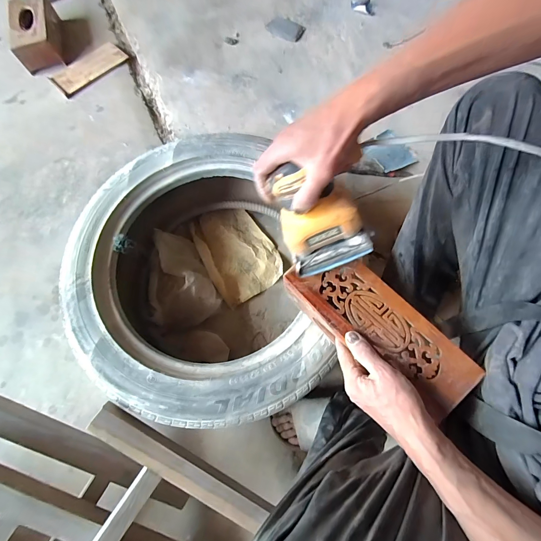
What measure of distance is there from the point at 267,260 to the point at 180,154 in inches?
12.37

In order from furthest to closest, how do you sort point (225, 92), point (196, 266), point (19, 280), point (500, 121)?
1. point (225, 92)
2. point (19, 280)
3. point (196, 266)
4. point (500, 121)

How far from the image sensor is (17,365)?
74.0cm

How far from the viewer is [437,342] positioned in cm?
37.3

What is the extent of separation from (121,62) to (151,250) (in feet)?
2.565

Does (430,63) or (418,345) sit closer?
(430,63)

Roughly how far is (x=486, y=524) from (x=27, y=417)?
2.242 ft

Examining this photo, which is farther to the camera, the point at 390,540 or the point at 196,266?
the point at 196,266

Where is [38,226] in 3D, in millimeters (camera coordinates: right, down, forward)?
(-668, -126, 864)

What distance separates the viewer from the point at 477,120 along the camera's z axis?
1.321ft

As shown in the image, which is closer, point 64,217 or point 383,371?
point 383,371

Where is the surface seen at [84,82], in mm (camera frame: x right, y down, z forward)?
(-627, -635, 1011)

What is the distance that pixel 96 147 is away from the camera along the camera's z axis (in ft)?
3.056

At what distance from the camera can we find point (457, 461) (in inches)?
11.54

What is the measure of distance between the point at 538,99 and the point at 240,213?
616 millimetres

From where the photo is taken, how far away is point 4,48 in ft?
3.629

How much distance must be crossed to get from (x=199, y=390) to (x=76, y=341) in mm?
247

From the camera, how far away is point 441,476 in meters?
0.285

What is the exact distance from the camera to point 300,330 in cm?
52.7

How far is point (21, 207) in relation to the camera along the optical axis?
0.889m

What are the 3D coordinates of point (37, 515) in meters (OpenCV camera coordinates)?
(-0.378, 0.397, 0.485)

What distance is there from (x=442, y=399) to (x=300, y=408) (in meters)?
0.336

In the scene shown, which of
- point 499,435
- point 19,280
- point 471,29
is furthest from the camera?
point 19,280
